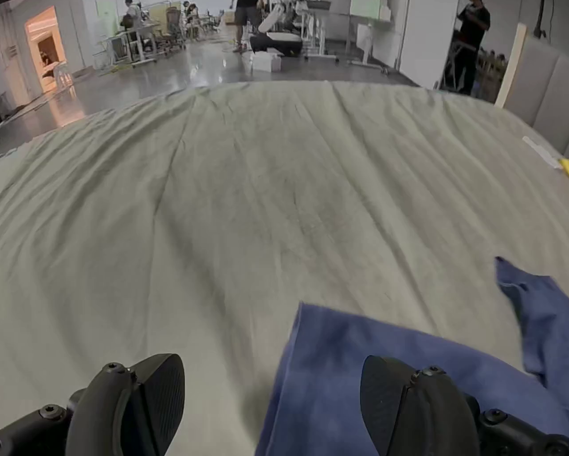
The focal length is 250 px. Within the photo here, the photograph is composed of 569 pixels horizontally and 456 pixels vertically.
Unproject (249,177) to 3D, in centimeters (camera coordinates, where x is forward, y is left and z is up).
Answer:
(27.7, 3.9, 5.7)

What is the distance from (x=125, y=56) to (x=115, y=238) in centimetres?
627.0

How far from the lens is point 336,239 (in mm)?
219

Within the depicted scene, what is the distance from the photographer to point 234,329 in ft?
0.529

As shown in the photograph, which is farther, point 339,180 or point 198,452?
point 339,180

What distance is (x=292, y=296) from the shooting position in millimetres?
180

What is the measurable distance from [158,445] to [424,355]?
6.62 inches

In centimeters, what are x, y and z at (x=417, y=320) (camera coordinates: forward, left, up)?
(16.7, -10.2, -6.9)

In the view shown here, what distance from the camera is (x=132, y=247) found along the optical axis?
20.6 centimetres

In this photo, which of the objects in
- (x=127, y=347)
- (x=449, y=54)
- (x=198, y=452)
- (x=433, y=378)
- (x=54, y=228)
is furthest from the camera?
(x=449, y=54)

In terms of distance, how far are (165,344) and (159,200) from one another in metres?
0.160

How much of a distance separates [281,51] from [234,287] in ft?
11.948

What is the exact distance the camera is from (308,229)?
22.6cm

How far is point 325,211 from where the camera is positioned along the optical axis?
0.797ft

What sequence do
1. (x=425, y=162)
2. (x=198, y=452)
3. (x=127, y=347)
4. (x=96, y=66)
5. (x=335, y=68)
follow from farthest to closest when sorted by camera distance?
(x=96, y=66), (x=335, y=68), (x=425, y=162), (x=127, y=347), (x=198, y=452)

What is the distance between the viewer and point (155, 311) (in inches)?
6.54

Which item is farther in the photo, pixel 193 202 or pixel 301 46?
pixel 301 46

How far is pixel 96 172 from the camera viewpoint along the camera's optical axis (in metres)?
0.297

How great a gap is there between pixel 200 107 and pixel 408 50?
3.098 meters

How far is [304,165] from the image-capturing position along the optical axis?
0.973 feet

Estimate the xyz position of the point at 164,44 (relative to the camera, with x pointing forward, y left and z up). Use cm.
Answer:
(400.2, 242.5, 388.7)

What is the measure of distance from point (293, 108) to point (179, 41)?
586.1 centimetres
